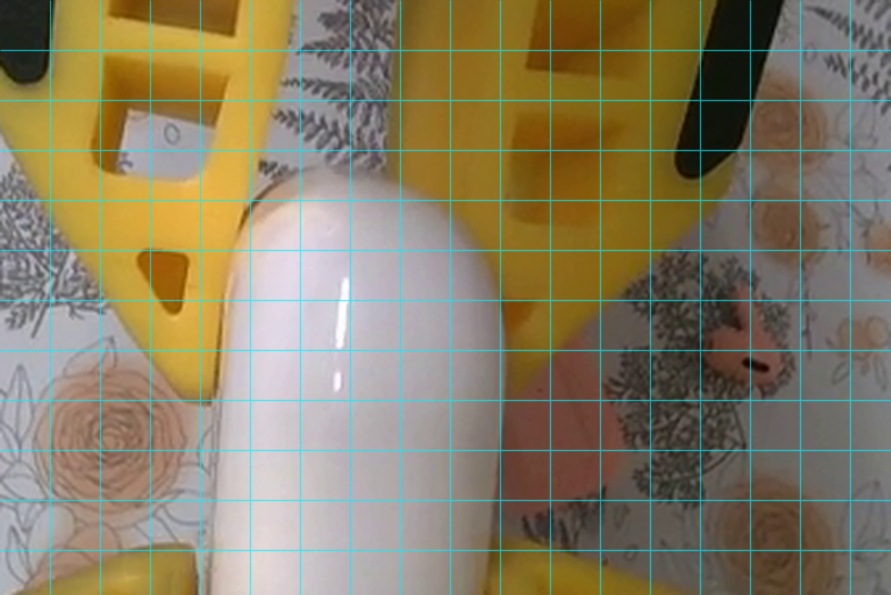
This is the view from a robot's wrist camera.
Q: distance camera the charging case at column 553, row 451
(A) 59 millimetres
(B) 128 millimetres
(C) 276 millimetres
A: C
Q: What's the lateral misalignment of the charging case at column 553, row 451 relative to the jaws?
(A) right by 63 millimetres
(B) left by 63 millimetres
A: A
